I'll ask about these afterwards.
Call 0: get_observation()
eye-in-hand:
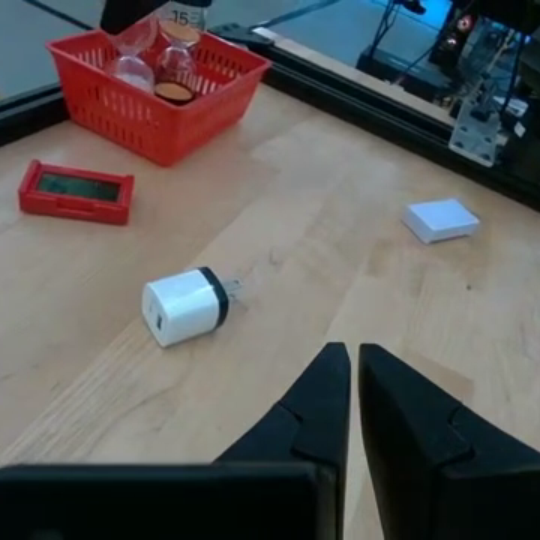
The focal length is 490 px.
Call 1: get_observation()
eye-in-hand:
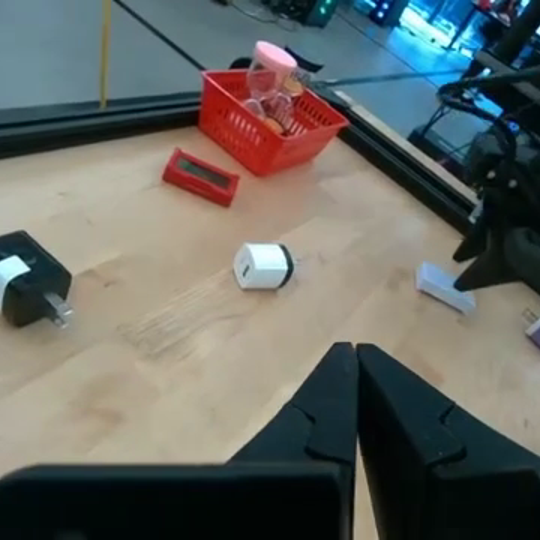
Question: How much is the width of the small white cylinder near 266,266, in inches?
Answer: 1.8 inches

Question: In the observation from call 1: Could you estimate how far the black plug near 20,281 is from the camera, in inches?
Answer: 9.5 inches

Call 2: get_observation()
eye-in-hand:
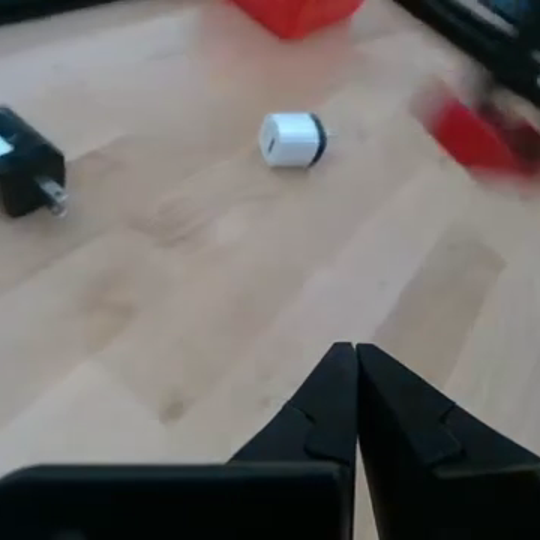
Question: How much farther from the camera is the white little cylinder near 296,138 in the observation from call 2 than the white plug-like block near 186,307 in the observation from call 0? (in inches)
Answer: 2.6 inches

